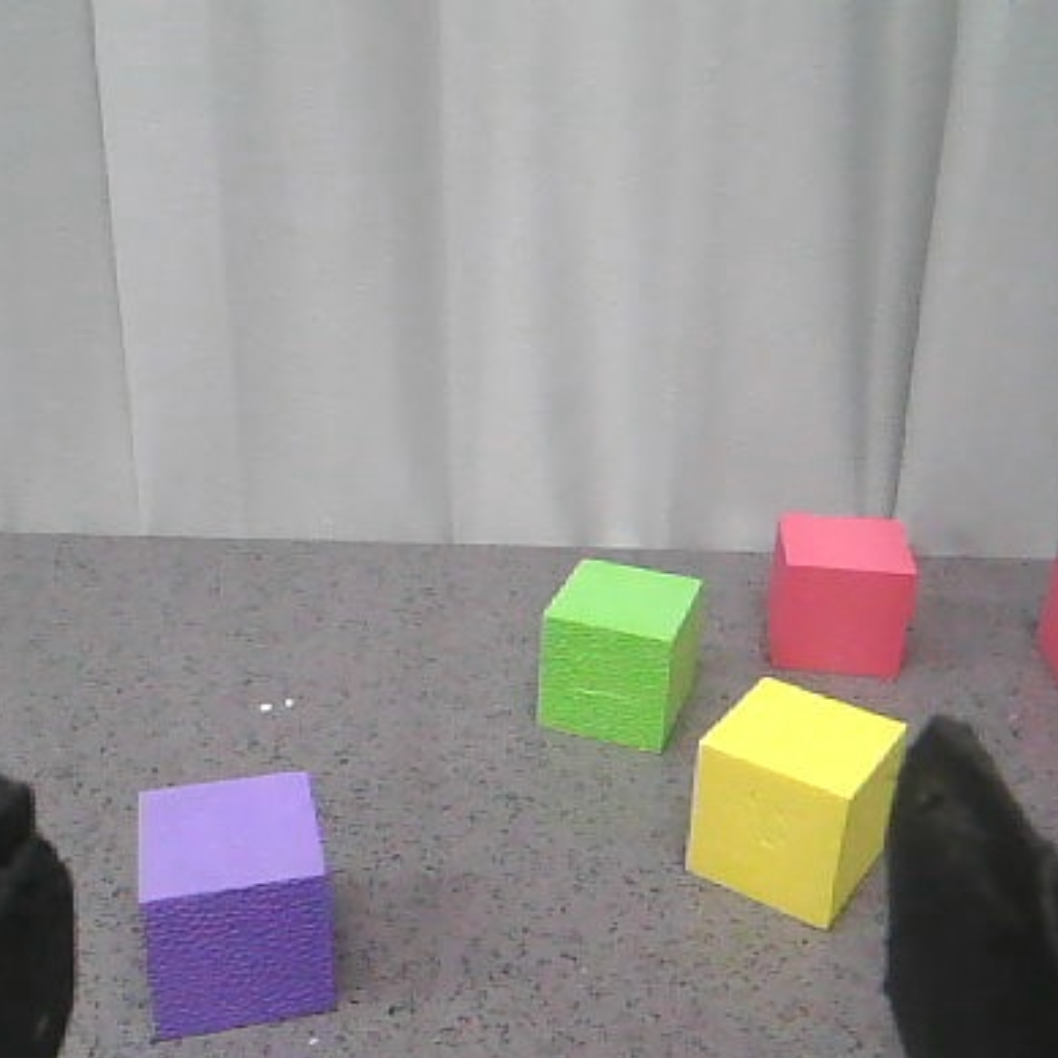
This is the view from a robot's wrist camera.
What's the purple cube's width? Answer: ~6.0 cm.
